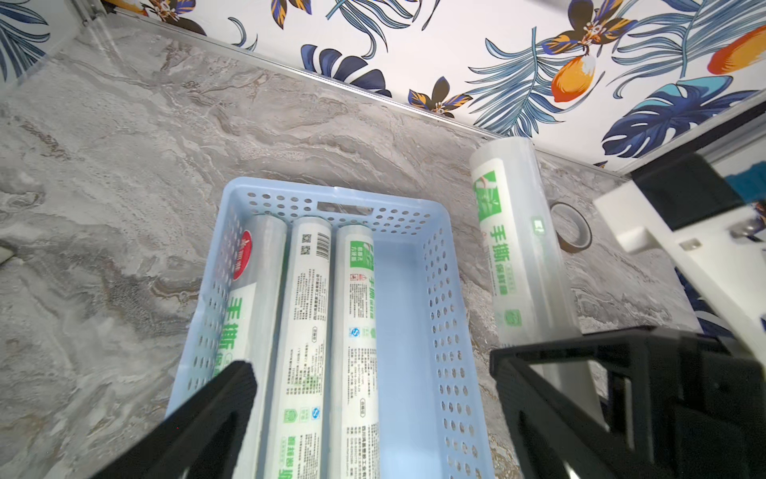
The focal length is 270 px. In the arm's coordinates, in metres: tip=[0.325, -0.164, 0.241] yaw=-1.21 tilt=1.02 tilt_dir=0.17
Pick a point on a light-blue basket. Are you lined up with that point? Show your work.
Light-blue basket: pixel (435, 443)
Spot straight below the gripper: (319, 384)
Offset right in the picture: about 0.134 m
Offset up in the picture: about -0.052 m
Picture right, in the arm's axes = (cos(yaw), sin(yaw)) = (cos(-1.21), sin(-1.21)) = (0.353, -0.936)
Picture up, in the arm's axes = (-sin(yaw), cos(yaw)) = (0.936, 0.353)
Move = offset right * picture right + offset up * picture up = 0.134 * (0.353, -0.936) + (-0.052) * (0.936, 0.353) = (-0.001, -0.144) m
Goal = tip + move = (0.325, -0.164) + (-0.001, -0.144) = (0.324, -0.308) m
Length of the move = sqrt((-0.001)^2 + (-0.144)^2) = 0.144 m
Lined up (within 0.02 m)? 0.144 >= 0.02, so no
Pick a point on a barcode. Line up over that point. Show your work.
Barcode: pixel (323, 240)
Spot straight below the gripper: (319, 384)
Offset right in the picture: about -0.010 m
Offset up in the picture: about 0.135 m
Picture right, in the arm's axes = (cos(yaw), sin(yaw)) = (cos(-1.21), sin(-1.21)) = (0.353, -0.936)
Picture up, in the arm's axes = (-sin(yaw), cos(yaw)) = (0.936, 0.353)
Move = offset right * picture right + offset up * picture up = -0.010 * (0.353, -0.936) + 0.135 * (0.936, 0.353) = (0.123, 0.057) m
Goal = tip + move = (0.325, -0.164) + (0.123, 0.057) = (0.448, -0.107) m
Length of the move = sqrt(0.123^2 + 0.057^2) = 0.136 m
Lined up before moving (within 0.02 m)? 0.136 >= 0.02, so no
